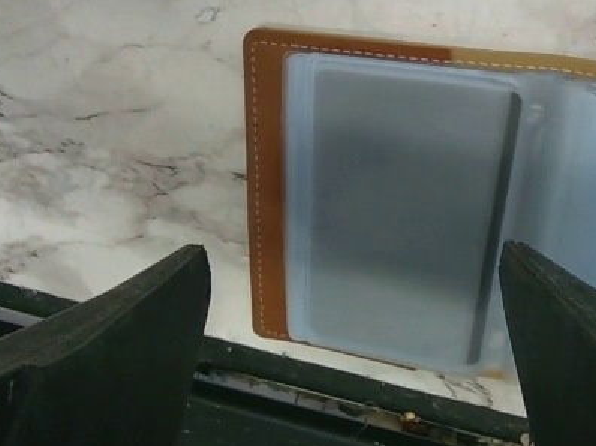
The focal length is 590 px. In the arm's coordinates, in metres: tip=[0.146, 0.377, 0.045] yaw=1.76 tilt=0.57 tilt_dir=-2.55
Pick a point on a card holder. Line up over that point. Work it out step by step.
Card holder: at (397, 166)
Going straight down, the gripper lands at: (373, 225)
Offset right in the image ≈ 0.007 m
Offset up in the image ≈ 0.019 m
Image right, in the arm's axes = (cos(yaw), sin(yaw)) = (cos(1.76), sin(1.76)) = (-0.188, 0.982)
Image up, in the arm's axes = (-sin(yaw), cos(yaw)) = (-0.982, -0.188)
Move = offset right × image right + offset up × image up = 0.007 × (-0.188, 0.982) + 0.019 × (-0.982, -0.188) = (-0.020, 0.003) m
Goal = tip + move = (0.146, 0.377) + (-0.020, 0.003) = (0.126, 0.380) m
Distance to move = √((-0.020)² + 0.003²) = 0.02022 m
Already lined up (within 0.02 m)? 0.02022 ≥ 0.02, so no
